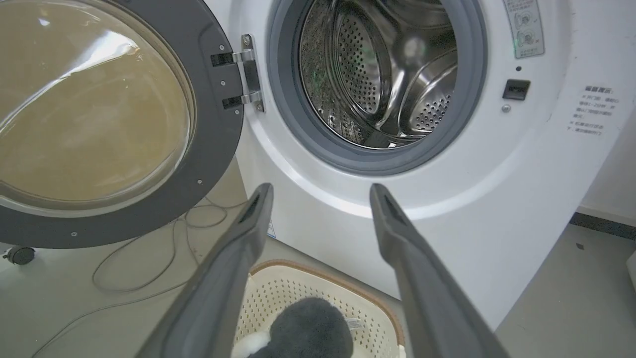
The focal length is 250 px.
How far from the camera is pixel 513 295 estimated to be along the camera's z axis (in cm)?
36.8

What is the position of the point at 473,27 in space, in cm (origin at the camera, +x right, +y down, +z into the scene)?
(16.7, -16.2, 25.7)

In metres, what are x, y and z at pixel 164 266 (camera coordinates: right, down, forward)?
(-0.433, 0.252, 0.681)

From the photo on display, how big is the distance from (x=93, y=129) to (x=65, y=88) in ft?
0.20

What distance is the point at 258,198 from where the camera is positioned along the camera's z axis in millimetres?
100

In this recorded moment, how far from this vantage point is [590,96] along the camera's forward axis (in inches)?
8.61

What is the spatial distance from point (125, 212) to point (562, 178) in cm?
63.1

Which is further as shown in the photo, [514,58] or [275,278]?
[275,278]

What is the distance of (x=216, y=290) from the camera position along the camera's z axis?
0.213 ft

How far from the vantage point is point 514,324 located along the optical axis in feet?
1.62

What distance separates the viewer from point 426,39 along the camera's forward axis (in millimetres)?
595

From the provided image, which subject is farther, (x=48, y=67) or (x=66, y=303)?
(x=66, y=303)

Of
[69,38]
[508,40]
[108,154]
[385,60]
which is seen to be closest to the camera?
[508,40]

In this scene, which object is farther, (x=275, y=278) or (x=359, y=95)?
(x=359, y=95)

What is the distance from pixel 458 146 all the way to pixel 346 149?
19.8 centimetres

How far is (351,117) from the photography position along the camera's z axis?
76.7 centimetres

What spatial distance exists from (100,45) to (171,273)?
1.875 ft

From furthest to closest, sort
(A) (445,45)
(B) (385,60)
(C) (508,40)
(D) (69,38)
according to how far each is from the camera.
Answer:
(B) (385,60)
(A) (445,45)
(D) (69,38)
(C) (508,40)

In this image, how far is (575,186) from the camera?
259mm

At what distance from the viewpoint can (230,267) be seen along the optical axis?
0.237 ft

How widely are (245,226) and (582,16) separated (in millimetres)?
320

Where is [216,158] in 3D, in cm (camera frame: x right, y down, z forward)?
(-19.8, -3.6, 47.7)

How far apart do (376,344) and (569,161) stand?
0.39 metres
